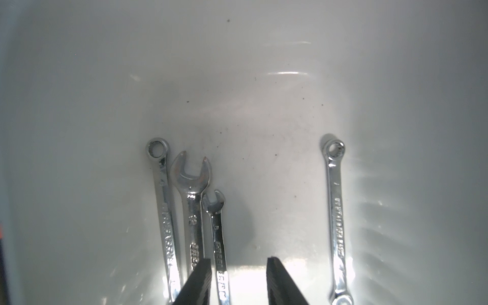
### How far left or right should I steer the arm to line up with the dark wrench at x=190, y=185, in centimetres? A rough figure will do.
3 centimetres left

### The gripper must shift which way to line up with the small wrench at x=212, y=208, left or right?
left

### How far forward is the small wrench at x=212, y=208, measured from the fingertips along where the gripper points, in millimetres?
about 26 millimetres

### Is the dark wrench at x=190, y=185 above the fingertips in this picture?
yes

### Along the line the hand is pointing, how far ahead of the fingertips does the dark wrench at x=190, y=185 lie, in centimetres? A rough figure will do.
about 3 centimetres

